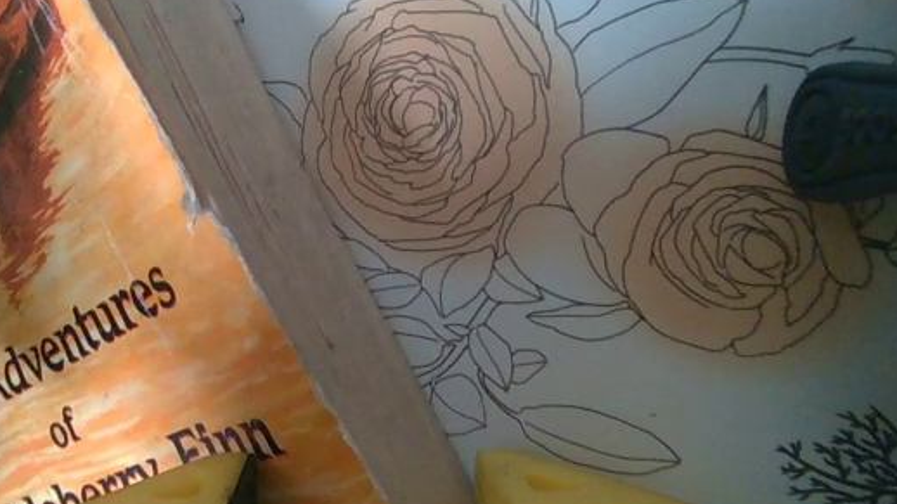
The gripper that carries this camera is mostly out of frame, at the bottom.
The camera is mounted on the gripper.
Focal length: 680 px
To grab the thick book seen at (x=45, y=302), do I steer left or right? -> left
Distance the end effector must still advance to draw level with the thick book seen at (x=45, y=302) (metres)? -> 0.017
